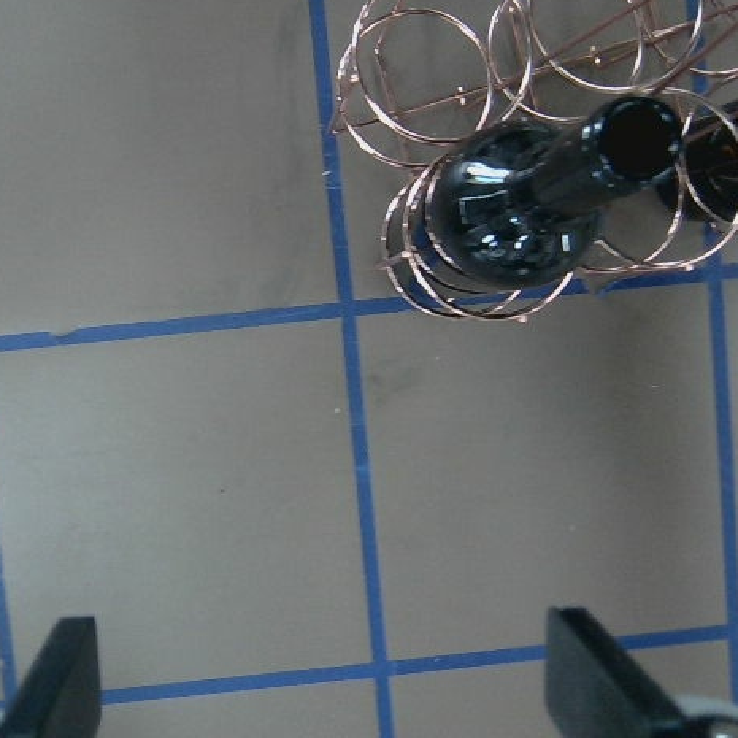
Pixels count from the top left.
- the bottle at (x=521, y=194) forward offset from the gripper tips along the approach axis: 13.2cm
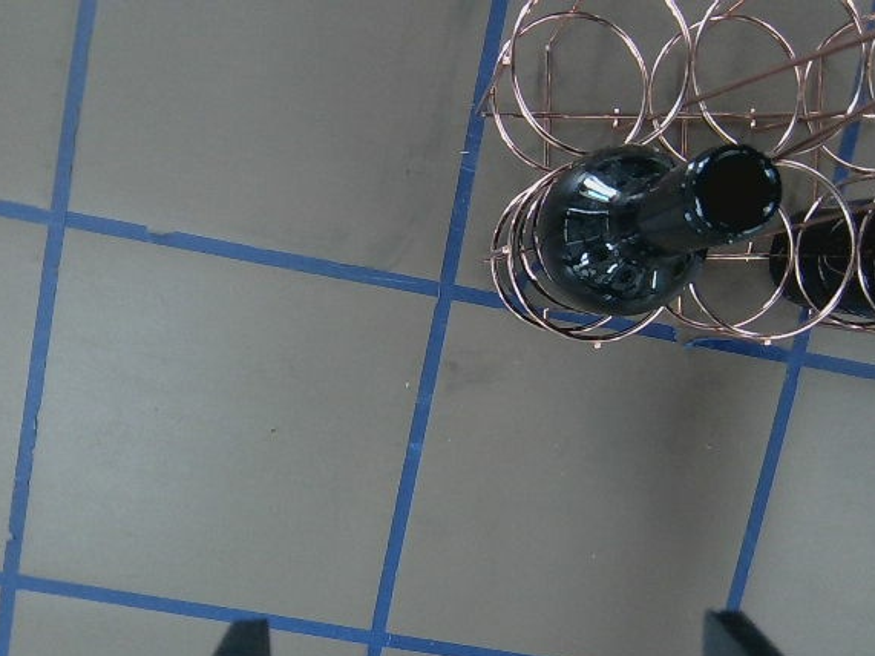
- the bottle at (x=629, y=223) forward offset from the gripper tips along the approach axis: 11.1cm
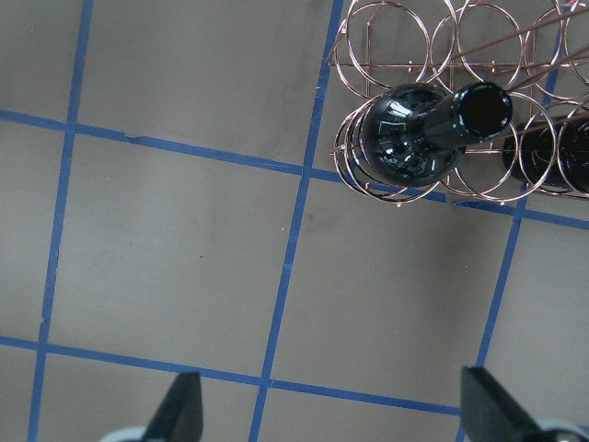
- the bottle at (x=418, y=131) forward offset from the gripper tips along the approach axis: 11.0cm
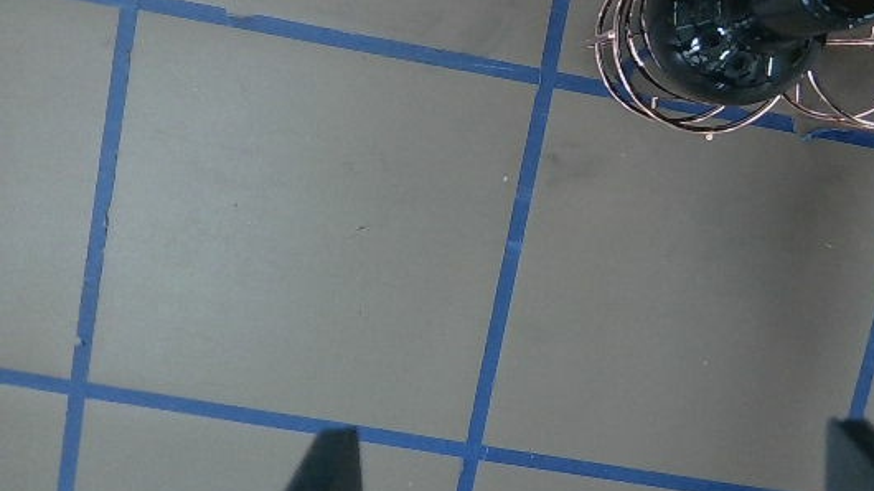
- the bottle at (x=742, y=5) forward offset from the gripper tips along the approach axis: 11.2cm
